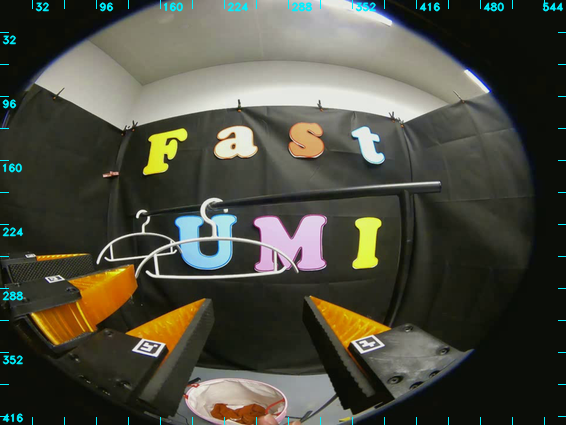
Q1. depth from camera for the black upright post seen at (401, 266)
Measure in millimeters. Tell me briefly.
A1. The camera is 243 mm from the black upright post seen at (401, 266).

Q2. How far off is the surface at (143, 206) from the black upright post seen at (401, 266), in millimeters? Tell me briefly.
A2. roughly 1155 mm

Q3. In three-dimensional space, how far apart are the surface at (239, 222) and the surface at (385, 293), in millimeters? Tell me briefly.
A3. approx 1057 mm

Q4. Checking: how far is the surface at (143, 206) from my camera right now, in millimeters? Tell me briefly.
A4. I'd estimate 854 mm.

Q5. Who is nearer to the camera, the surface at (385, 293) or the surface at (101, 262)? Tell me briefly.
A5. I'd say the surface at (101, 262).

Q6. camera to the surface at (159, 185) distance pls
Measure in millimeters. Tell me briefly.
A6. Maybe 884 mm.

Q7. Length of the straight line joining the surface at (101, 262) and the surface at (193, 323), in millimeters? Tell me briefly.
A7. Around 1108 mm.

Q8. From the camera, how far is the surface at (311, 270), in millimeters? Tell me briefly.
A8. Close to 945 mm.

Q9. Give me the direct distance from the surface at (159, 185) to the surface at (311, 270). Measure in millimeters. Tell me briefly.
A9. 990 mm or so.

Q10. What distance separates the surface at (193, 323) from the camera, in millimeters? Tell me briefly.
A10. 95 mm or so.

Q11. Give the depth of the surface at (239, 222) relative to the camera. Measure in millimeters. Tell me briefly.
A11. It's about 933 mm away.

